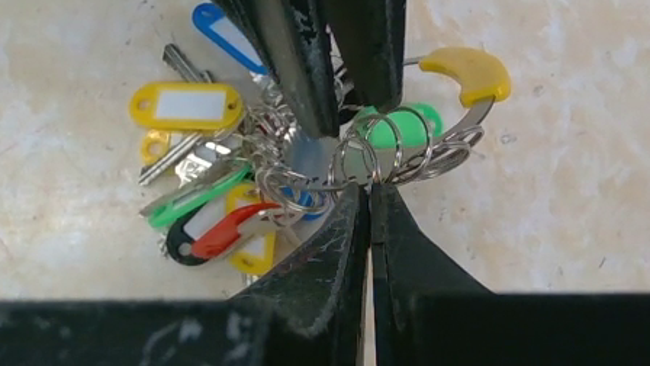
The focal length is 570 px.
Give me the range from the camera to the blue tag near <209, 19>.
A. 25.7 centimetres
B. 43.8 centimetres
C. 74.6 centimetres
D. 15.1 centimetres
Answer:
A
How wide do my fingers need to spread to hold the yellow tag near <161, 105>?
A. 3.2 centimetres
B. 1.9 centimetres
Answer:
B
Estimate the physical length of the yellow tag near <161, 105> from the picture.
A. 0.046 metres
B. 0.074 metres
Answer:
A
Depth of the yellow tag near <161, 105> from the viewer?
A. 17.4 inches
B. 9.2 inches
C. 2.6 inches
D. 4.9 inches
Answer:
B
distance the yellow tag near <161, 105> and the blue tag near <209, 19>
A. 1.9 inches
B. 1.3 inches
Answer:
A
